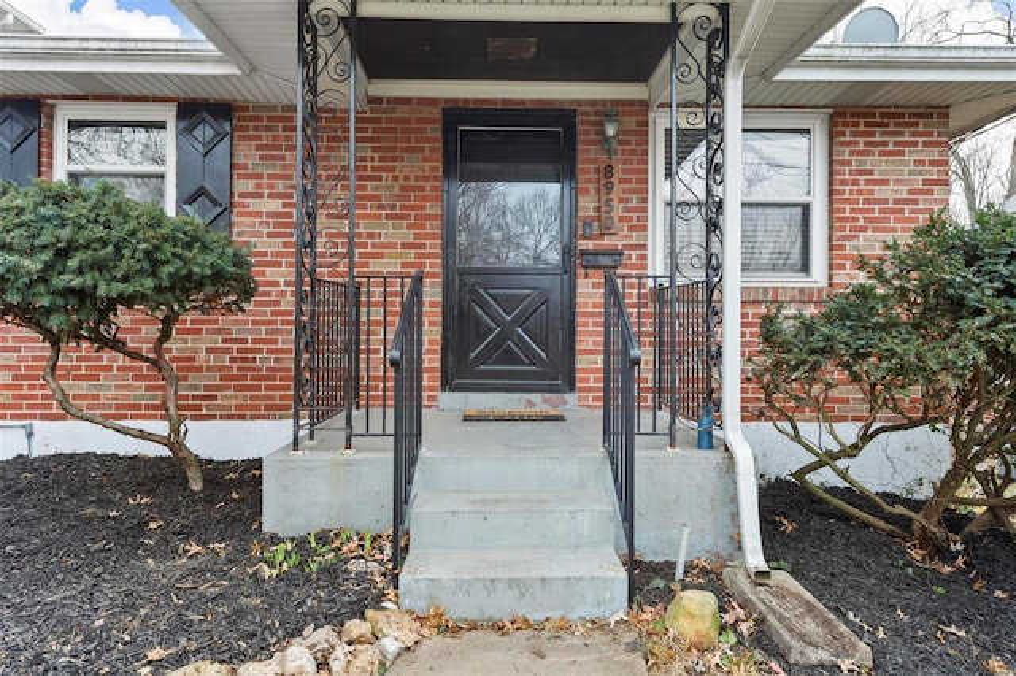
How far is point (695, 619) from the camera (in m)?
2.254
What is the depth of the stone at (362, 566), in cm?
265.0
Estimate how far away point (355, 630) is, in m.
2.182
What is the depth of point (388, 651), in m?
2.123
